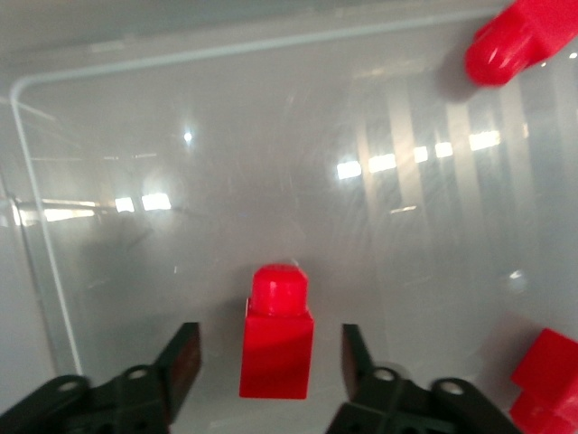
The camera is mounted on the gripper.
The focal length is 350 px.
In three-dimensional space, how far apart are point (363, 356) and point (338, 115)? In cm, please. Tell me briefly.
Somewhere around 12.1 cm.

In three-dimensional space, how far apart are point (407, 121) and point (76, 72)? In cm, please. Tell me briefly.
Somewhere around 17.3 cm.

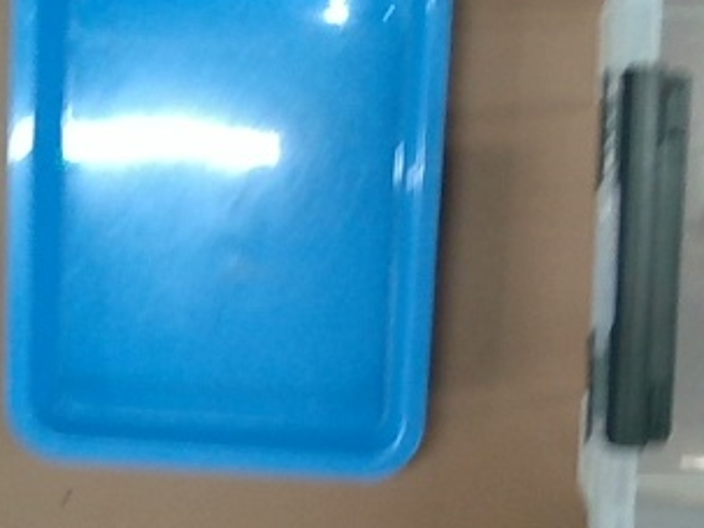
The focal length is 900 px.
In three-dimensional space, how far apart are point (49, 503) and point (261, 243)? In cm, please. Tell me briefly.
Somewhere around 22.7 cm.

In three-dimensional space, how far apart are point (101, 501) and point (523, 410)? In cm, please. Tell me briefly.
Somewhere around 29.0 cm.

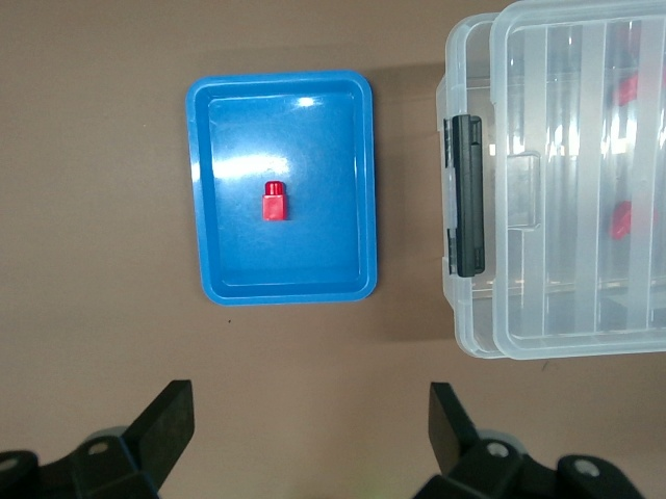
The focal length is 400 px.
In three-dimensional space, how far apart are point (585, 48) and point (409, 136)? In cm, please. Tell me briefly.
Somewhere around 23.8 cm.

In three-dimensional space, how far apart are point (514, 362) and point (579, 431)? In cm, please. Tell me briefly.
Somewhere around 17.4 cm.

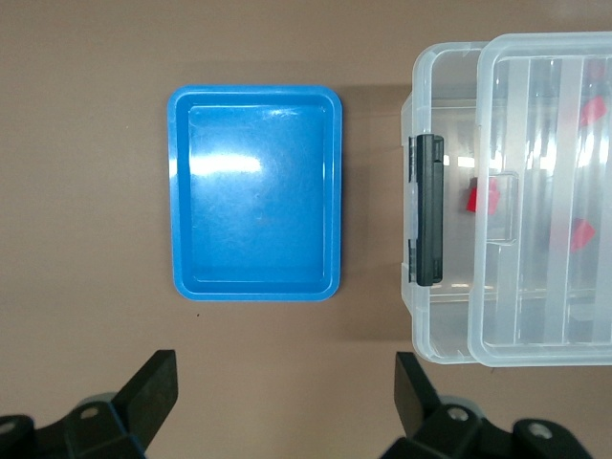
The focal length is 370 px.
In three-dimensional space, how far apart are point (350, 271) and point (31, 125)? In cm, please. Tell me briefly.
Somewhere around 56.2 cm.

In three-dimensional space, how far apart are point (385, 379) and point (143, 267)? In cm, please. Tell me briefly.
Somewhere around 45.5 cm.

